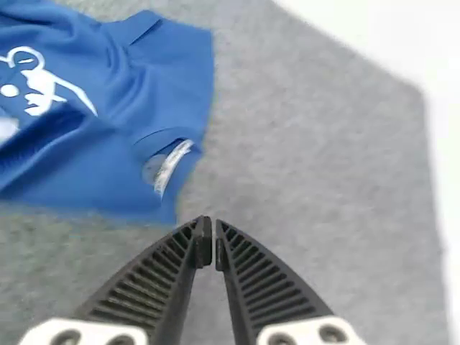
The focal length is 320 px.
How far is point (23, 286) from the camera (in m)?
0.250
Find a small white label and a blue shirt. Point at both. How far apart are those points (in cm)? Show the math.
Small white label: pixel (182, 149), depth ≈ 33.9 cm
Blue shirt: pixel (101, 97), depth ≈ 31.8 cm
Difference in the image plane ≈ 9.0 cm
Depth difference = 33.9 - 31.8 = 2.1 cm
Straight-line distance = √(difference in the image plane² + depth difference²) = √(9.0² + 2.1²) = 9.2 cm
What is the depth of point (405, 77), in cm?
56.8
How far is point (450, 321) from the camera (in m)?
0.436
